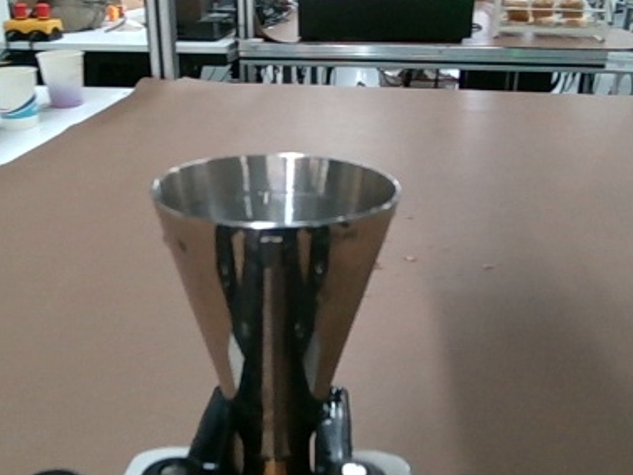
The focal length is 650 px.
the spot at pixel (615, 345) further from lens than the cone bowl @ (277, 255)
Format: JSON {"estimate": true}
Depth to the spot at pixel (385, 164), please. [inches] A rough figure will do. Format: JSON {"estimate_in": 31}
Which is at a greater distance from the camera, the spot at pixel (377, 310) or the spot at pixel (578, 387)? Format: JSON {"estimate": "spot at pixel (377, 310)"}
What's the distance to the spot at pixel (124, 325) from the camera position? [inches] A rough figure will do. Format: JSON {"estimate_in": 18}
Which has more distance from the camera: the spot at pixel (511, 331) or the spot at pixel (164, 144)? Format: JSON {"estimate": "spot at pixel (164, 144)"}
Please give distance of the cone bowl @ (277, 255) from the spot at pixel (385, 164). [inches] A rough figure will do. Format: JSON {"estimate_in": 27}
